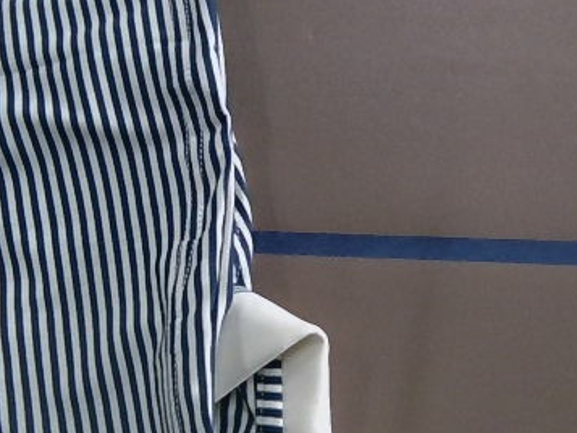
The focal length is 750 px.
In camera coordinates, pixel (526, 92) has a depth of 319 mm.
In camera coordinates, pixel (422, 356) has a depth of 305 mm.
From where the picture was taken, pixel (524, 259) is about 308 mm away.
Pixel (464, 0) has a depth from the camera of 327 mm.
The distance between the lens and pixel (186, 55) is 313 mm.
